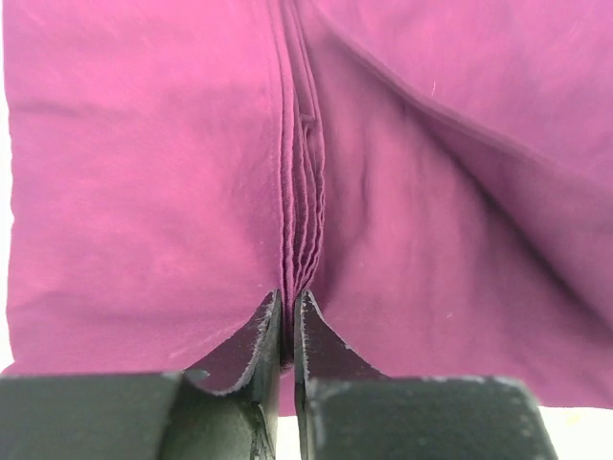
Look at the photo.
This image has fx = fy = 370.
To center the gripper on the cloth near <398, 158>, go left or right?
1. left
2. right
2.
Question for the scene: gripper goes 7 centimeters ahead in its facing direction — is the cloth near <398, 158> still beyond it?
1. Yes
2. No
1.
